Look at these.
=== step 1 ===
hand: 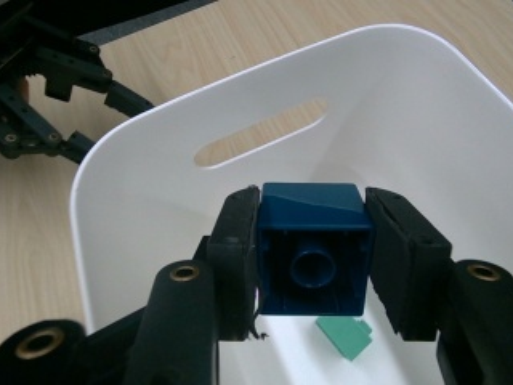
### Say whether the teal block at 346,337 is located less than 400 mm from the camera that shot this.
Yep

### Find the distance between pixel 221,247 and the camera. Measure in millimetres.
73

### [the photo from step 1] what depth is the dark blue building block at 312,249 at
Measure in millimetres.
94

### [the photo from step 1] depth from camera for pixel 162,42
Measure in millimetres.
386

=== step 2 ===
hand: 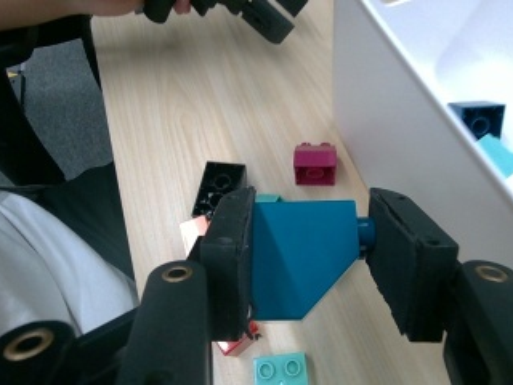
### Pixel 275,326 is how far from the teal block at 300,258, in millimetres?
159

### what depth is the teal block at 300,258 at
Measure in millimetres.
96

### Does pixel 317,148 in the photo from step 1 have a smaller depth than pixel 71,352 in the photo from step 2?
Nope

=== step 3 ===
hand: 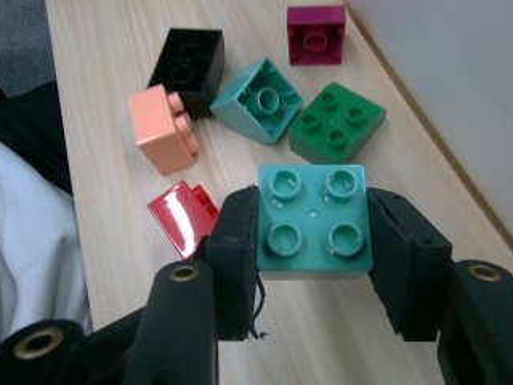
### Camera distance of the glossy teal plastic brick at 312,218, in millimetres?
103

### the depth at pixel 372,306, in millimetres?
149

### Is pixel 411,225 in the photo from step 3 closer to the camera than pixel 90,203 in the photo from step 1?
Yep

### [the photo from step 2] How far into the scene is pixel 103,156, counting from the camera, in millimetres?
1117

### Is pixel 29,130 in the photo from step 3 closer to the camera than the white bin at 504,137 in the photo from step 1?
Nope

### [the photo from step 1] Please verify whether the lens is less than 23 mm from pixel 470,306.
Nope

